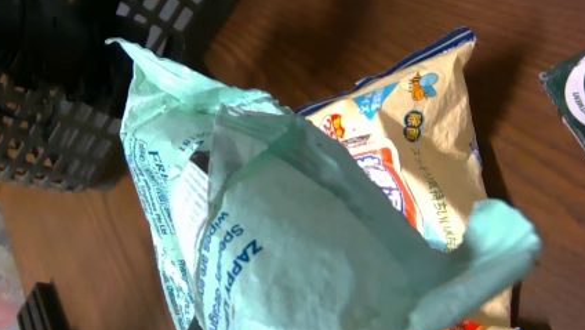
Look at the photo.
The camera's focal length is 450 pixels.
the surface at (282, 42)-the surface at (375, 147) closer to camera = The surface at (375, 147).
the surface at (112, 53) z distance from camera = 28.7 centimeters.
nearest to cam (the surface at (449, 144)|the surface at (195, 49)) = The surface at (449, 144).
the surface at (113, 216) range from camera = 54.9 centimeters.
sensor-to-surface at (53, 83) distance = 28.2 centimeters.
d(the surface at (375, 147), the surface at (112, 53)) = 18.0 centimeters.
